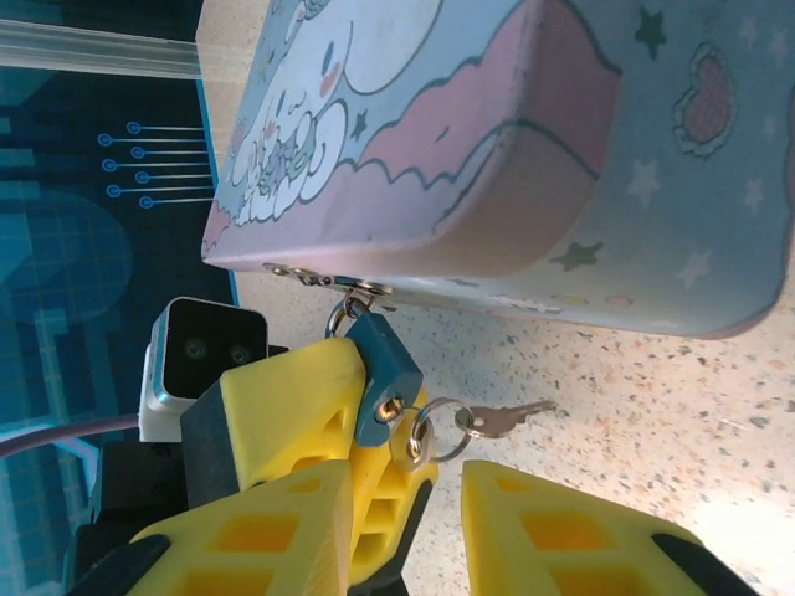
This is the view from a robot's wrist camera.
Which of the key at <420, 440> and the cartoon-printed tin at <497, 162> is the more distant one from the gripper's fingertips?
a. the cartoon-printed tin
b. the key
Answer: a
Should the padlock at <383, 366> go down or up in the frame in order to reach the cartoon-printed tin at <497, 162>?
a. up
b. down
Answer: a
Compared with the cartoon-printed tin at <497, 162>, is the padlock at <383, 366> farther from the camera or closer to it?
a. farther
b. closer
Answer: a
